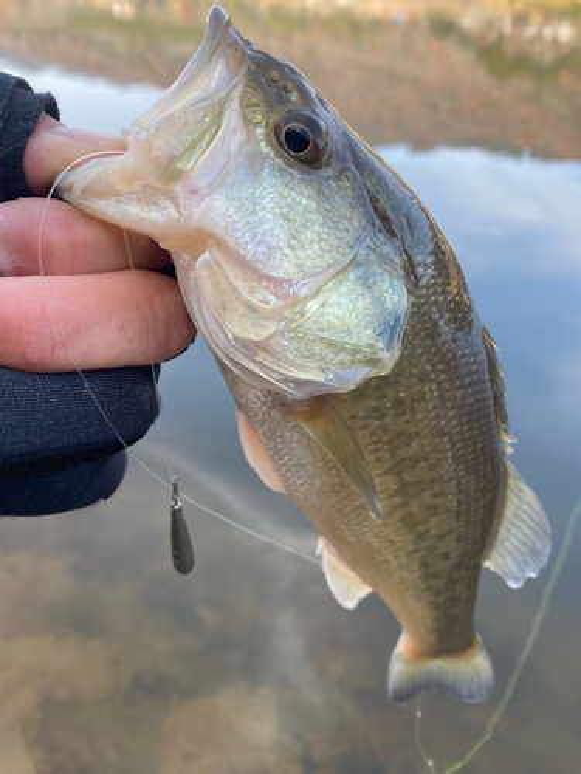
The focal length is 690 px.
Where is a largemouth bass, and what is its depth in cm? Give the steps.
Pixel: (336, 342)
Edge pixels: (192, 59), (490, 691)
Span in pixels = sqrt((490 - 192)^2 + (691 - 59)^2) = 699 px
Physical span ≈ 18.5 cm
Depth = focal length * physical span / span in pixels = 690 * 18.5 / 699 = 18.3 cm
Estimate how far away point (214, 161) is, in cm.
15.6
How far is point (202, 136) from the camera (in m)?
0.154
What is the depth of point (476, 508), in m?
0.232
